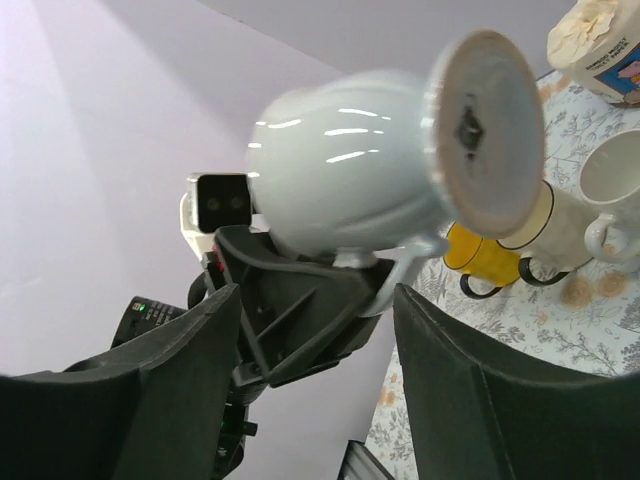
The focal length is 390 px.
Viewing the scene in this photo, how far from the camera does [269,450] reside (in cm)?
76.1

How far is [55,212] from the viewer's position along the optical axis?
68.5 centimetres

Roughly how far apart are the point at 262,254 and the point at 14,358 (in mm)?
670

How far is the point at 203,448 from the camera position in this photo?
103mm

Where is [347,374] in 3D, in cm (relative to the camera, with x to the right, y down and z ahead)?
(5.6, 27.0, 81.4)

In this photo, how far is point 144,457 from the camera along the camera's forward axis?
70 millimetres

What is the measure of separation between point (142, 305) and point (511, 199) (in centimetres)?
25.5

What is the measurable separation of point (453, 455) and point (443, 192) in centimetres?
6.7

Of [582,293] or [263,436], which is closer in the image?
[582,293]

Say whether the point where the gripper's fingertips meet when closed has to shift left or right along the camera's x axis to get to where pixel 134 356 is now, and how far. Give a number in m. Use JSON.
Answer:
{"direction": "left", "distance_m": 0.037}

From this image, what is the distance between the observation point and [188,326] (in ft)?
0.33

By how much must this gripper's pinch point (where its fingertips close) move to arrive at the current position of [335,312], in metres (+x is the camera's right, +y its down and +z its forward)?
(0.008, 0.013, 0.034)

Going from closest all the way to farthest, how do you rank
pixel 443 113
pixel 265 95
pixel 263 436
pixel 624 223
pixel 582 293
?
pixel 443 113, pixel 624 223, pixel 582 293, pixel 263 436, pixel 265 95

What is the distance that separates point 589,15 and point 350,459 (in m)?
0.81

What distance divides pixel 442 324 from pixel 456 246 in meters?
0.51

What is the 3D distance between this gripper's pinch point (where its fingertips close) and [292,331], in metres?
0.07

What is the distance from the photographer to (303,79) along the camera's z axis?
2.734ft

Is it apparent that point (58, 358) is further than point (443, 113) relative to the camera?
Yes

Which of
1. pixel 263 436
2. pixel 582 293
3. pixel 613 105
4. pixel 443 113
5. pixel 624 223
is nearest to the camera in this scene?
pixel 443 113

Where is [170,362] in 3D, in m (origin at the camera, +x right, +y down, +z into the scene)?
(-0.031, 0.024, 0.080)

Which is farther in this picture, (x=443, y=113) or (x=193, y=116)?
(x=193, y=116)

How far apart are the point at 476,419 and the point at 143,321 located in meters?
0.26

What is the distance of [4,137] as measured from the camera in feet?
2.20

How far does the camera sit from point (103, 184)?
0.71 m

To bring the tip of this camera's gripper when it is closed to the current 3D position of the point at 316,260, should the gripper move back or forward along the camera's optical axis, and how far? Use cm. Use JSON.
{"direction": "forward", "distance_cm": 4.6}

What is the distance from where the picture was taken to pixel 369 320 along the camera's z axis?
19.6cm

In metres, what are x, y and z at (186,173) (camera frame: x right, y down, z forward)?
(-0.257, -0.136, 0.753)
